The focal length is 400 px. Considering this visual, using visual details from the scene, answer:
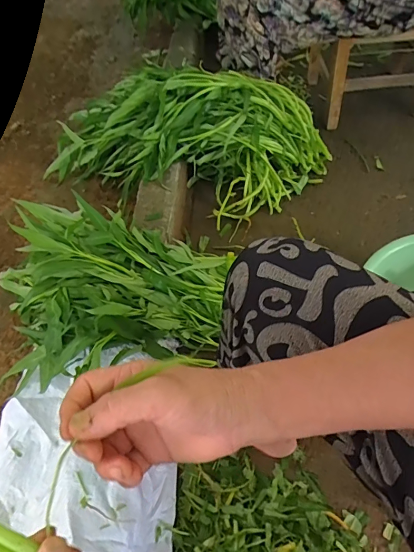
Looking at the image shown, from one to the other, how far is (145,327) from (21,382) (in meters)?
0.256

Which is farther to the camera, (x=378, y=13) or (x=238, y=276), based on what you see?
(x=378, y=13)

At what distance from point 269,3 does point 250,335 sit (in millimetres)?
904

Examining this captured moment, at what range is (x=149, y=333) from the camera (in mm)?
704

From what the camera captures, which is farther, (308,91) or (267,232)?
(308,91)

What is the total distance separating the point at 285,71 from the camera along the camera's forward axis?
168.3 cm

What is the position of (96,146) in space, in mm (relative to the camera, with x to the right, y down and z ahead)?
(-301, -354, 1094)

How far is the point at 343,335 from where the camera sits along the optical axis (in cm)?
32.9

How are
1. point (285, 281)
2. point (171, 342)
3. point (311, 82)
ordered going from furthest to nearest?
point (311, 82), point (171, 342), point (285, 281)

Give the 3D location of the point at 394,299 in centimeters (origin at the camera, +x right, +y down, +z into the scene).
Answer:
(16.4, 2.1, 35.0)

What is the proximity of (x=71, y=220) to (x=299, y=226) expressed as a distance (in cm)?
56.2

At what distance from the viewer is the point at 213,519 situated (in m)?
0.654

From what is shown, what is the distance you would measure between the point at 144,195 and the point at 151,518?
665mm

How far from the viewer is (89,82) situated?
5.061ft

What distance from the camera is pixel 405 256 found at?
0.817 metres

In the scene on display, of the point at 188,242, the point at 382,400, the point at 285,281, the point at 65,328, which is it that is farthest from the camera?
the point at 188,242

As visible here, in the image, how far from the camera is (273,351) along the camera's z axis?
360 millimetres

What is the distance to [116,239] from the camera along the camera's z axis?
70.1cm

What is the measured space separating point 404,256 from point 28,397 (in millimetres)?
778

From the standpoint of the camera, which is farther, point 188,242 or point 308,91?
point 308,91

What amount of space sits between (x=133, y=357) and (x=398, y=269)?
22.29 inches

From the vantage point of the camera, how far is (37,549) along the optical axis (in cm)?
23.7

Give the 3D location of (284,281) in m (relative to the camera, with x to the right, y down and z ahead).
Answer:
(0.069, 0.004, 0.354)
